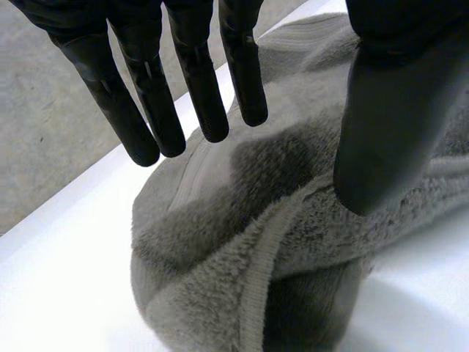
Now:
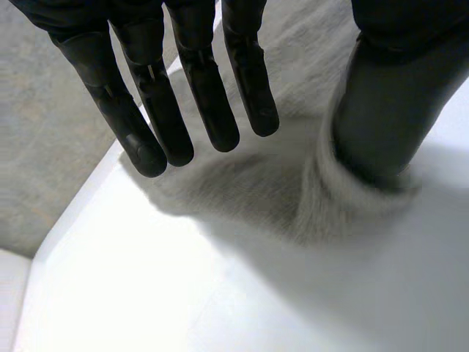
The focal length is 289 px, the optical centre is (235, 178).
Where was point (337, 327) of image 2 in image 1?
out of view
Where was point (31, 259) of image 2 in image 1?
out of view
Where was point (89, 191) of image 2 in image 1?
[5, 247]
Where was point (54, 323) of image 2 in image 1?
out of view
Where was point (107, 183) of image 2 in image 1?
[25, 247]
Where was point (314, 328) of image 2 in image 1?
out of view
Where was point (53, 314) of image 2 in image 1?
out of view
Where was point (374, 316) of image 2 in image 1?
out of view
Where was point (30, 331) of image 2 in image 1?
out of view
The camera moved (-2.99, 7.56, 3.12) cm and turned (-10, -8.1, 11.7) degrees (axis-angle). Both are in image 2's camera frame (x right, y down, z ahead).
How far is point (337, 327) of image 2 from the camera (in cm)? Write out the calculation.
Same point in image 1: out of view, so can't triangulate
Depth ≈ 15.6 cm
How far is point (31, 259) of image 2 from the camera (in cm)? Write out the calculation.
Same point in image 1: out of view, so can't triangulate
Depth ≈ 57.7 cm
